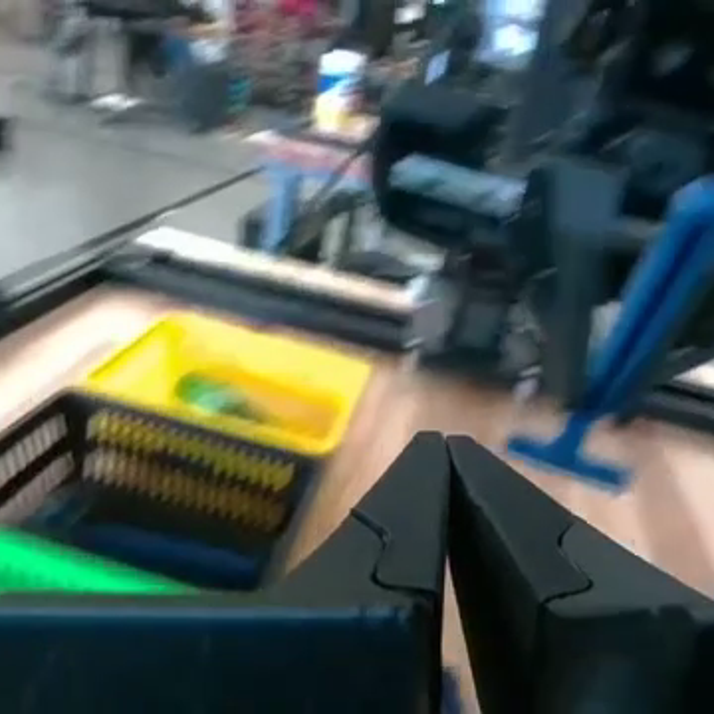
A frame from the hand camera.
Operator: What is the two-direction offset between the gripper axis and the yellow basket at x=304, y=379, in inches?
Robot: It's 2.7 in left and 4.5 in down.
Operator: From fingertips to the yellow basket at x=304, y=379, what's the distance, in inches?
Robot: 14.2 in from the fingertips.
